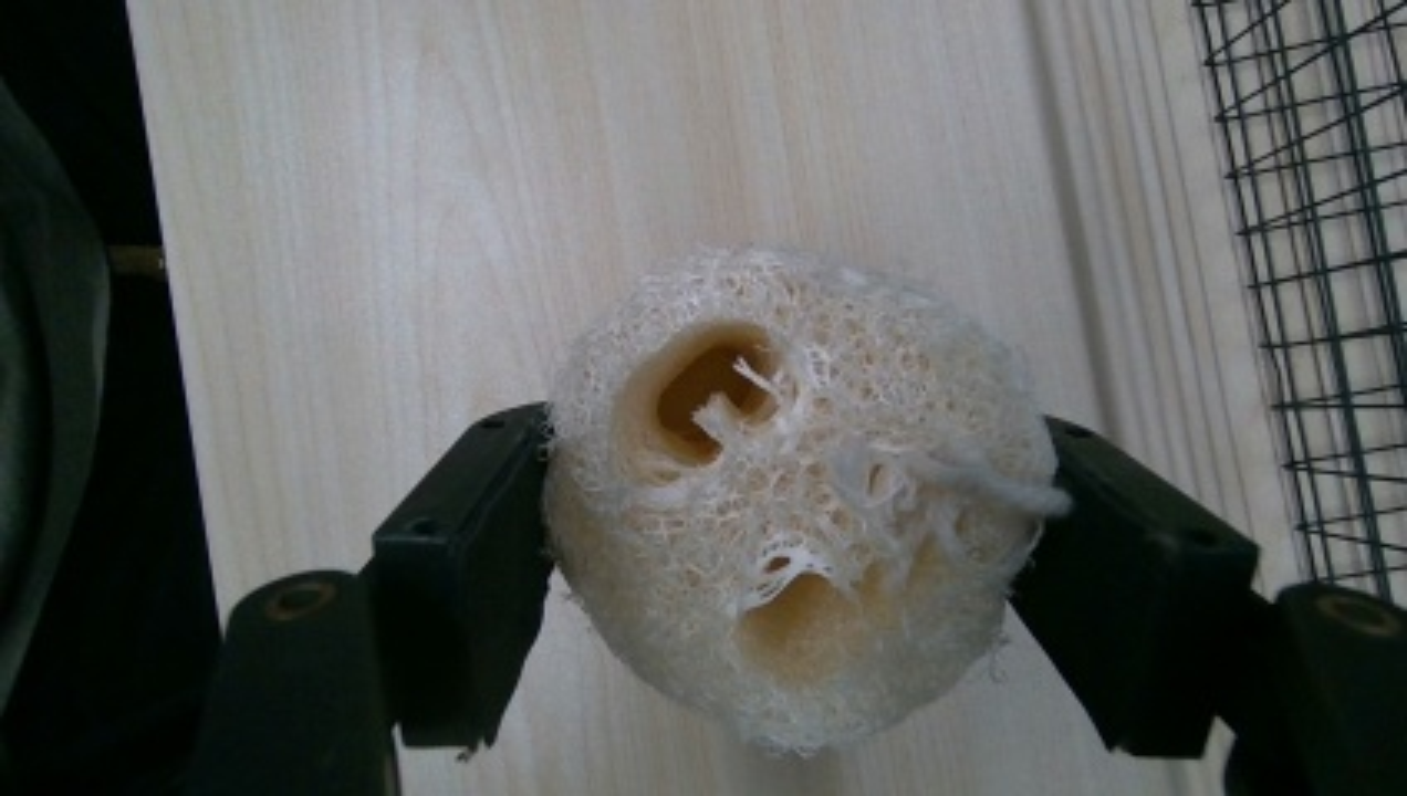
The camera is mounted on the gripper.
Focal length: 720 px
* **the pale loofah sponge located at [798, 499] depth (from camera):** 7.9 cm
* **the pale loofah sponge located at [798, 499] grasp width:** 5.9 cm
